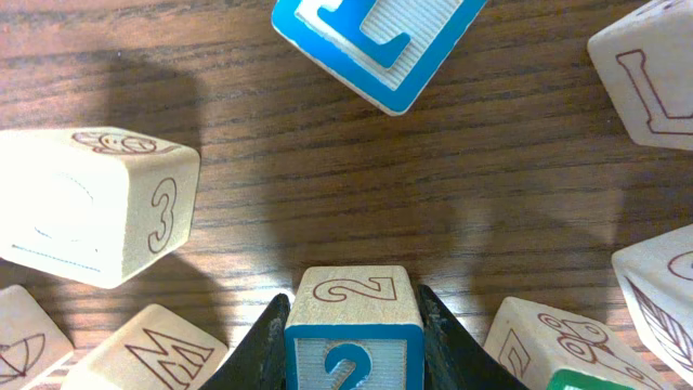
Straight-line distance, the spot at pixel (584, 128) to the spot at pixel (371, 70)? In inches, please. 2.5 inches
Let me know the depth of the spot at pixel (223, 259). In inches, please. 4.2 inches
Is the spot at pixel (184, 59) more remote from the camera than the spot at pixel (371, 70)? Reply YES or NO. YES
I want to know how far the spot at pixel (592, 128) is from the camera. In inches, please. 3.5 inches
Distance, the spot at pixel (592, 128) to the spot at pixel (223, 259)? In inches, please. 4.2 inches
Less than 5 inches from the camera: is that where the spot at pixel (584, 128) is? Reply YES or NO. YES
